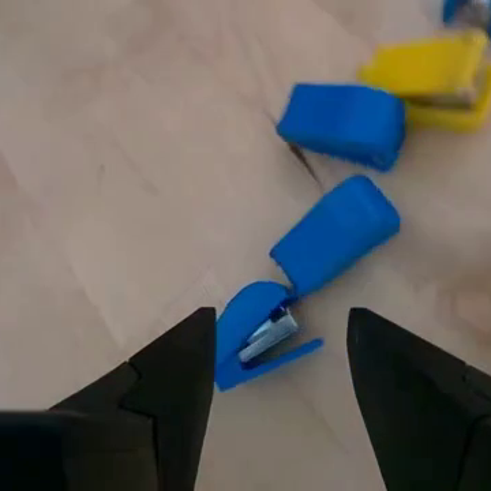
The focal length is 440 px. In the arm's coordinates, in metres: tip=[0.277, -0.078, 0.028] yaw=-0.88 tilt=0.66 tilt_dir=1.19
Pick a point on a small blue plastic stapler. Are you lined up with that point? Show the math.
Small blue plastic stapler: at (311, 278)
Where the gripper would land if lowered straight down: (310, 332)
Offset right in the image ≈ 0.003 m
Offset up in the image ≈ 0.016 m
Image right, in the arm's axes = (cos(yaw), sin(yaw)) = (cos(-0.88), sin(-0.88)) = (0.637, -0.771)
Image up, in the arm's axes = (-sin(yaw), cos(yaw)) = (0.771, 0.637)
Move = offset right × image right + offset up × image up = 0.003 × (0.637, -0.771) + 0.016 × (0.771, 0.637) = (0.014, 0.008) m
New position = tip + move = (0.277, -0.078) + (0.014, 0.008) = (0.291, -0.070) m
Distance to move = √(0.014² + 0.008²) = 0.016 m
Lined up (within 0.02 m)? 0.016 < 0.02, so yes
